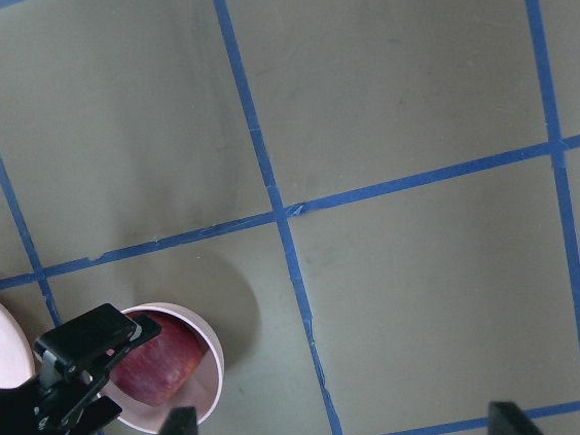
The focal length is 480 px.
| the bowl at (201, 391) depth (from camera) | 43.6 cm |
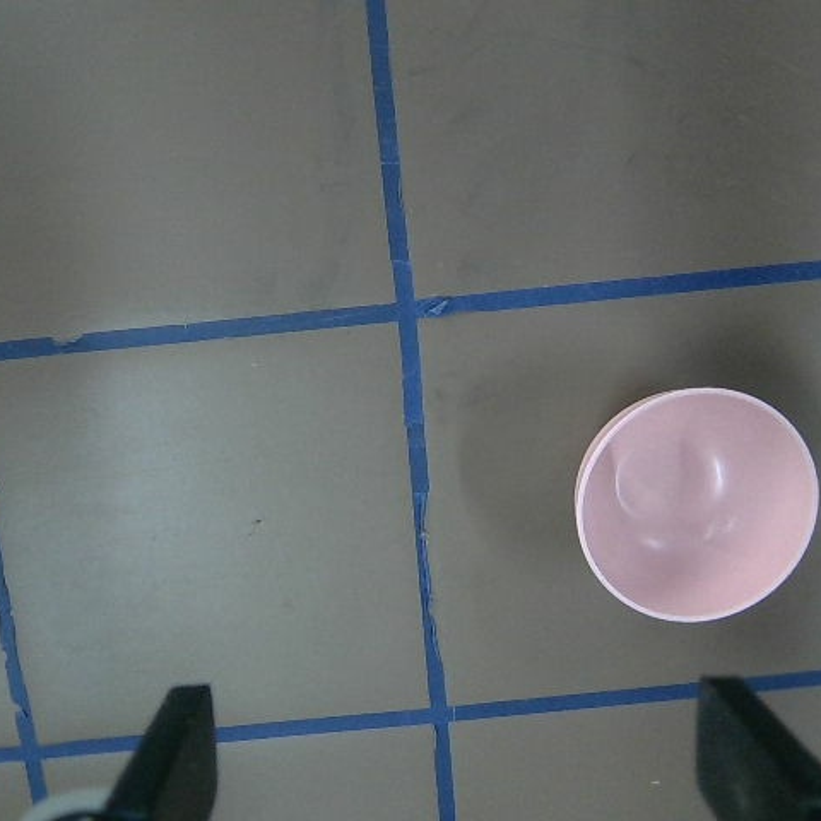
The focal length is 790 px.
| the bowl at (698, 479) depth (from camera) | 43.3 cm |
